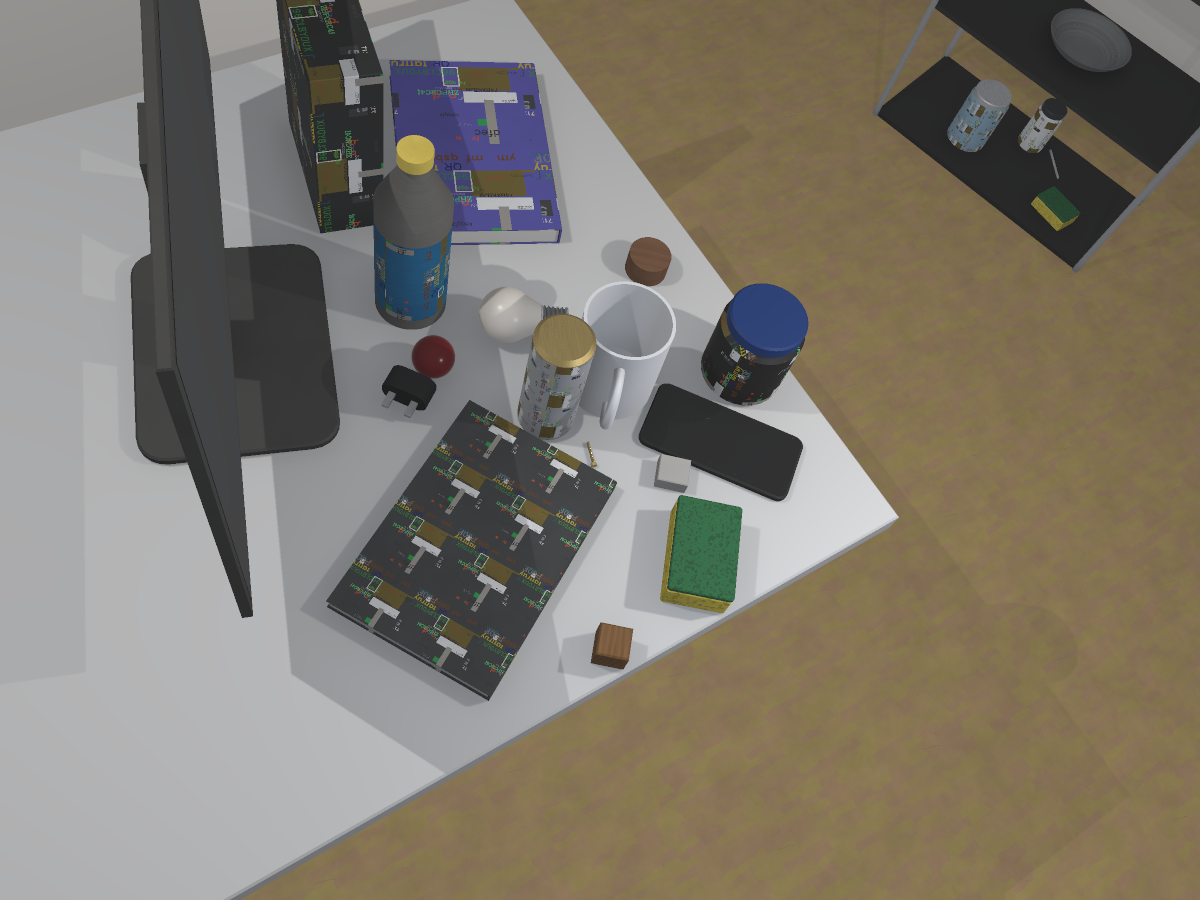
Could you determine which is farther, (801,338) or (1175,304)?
(1175,304)

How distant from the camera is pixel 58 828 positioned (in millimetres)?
796

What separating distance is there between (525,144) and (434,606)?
50.9 centimetres

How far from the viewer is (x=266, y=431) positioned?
95.8cm

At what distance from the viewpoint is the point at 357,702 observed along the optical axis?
874mm

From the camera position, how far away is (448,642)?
2.930 ft

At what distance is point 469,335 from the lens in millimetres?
1050

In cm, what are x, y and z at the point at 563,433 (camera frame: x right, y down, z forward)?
(-3.3, -1.5, 100.8)

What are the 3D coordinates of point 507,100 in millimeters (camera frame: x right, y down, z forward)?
(-98, -371, 1168)

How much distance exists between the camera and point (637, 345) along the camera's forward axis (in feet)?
3.449

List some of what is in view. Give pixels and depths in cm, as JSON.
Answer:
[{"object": "jar", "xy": [754, 344], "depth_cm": 97.9}, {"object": "block", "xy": [672, 473], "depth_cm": 99.9}]

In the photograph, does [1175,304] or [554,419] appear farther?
[1175,304]

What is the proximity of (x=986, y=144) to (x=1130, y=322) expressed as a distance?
0.525m

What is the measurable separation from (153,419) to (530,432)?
12.81 inches

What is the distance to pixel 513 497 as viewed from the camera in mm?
963

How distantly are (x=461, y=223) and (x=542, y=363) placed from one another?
25.0 centimetres

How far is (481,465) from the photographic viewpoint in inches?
38.27

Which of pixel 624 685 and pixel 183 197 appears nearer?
pixel 183 197
